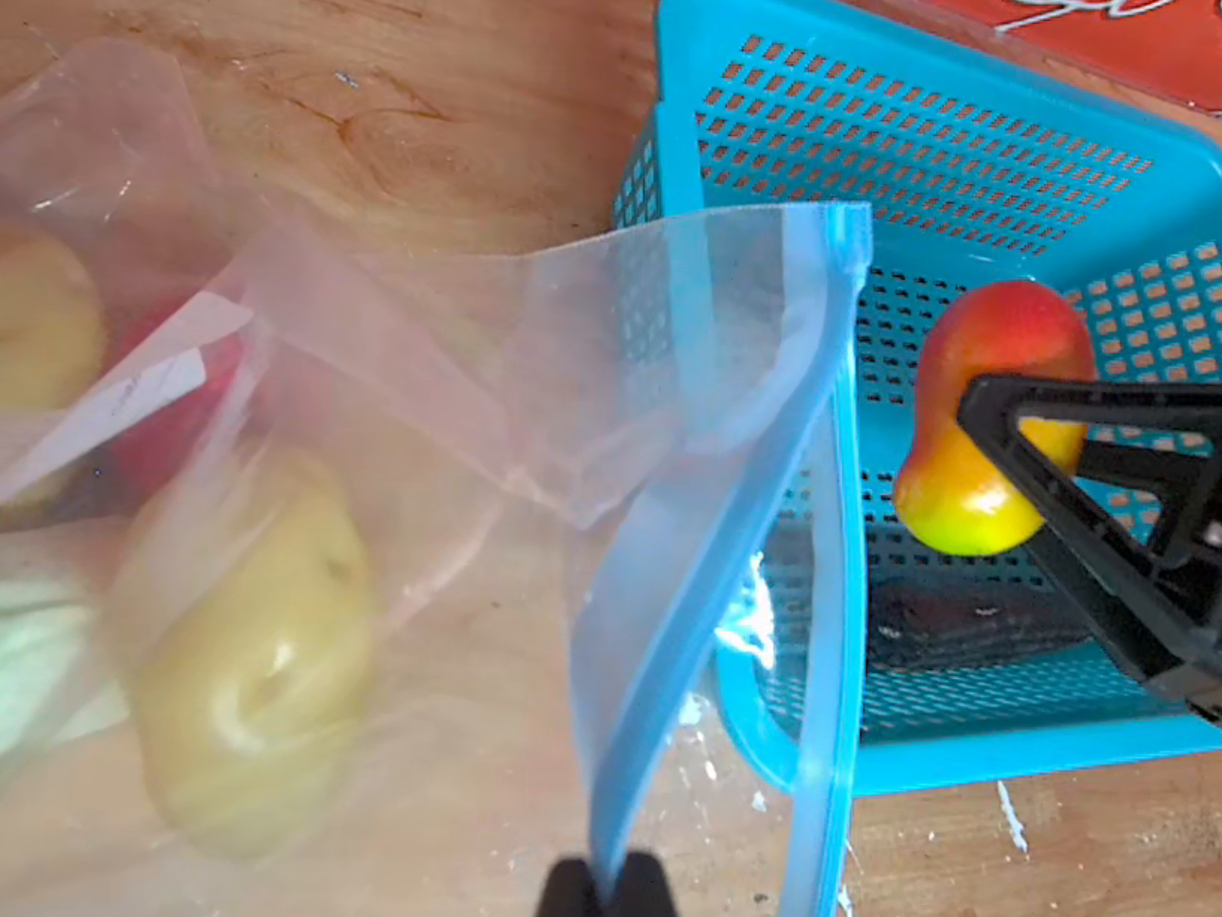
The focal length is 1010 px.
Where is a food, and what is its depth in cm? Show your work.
Pixel: (249, 688)
Opposite edges: (133, 670), (374, 637)
Size in pixels = sqrt((374 - 133)^2 + (670 - 637)^2) = 243 px
True size ≈ 5.4 cm
Depth = focal length * true size / size in pixels = 1010 * 5.4 / 243 = 22.4 cm
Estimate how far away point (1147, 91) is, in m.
0.76
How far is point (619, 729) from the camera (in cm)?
10.1
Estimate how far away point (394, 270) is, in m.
0.38
